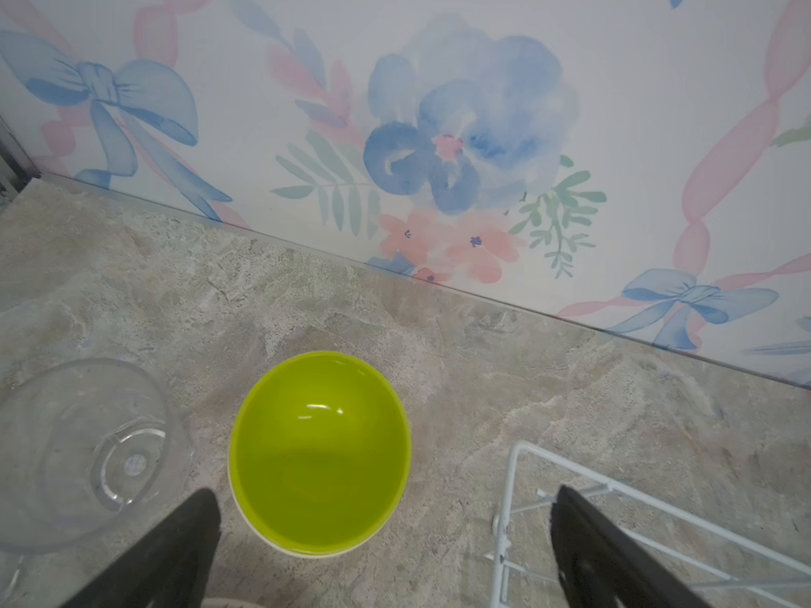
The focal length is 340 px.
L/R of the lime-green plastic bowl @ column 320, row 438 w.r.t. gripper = left
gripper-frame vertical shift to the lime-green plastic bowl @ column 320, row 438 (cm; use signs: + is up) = -11.1
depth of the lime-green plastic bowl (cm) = 26.0
